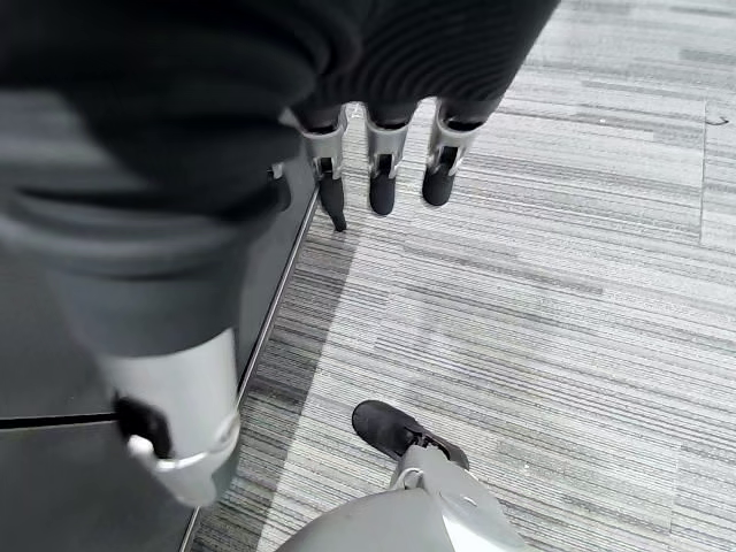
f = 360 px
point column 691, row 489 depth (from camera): 49 centimetres.
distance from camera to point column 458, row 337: 60 centimetres.
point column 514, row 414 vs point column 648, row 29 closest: Point column 514, row 414.
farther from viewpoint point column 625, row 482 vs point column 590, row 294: Point column 590, row 294.
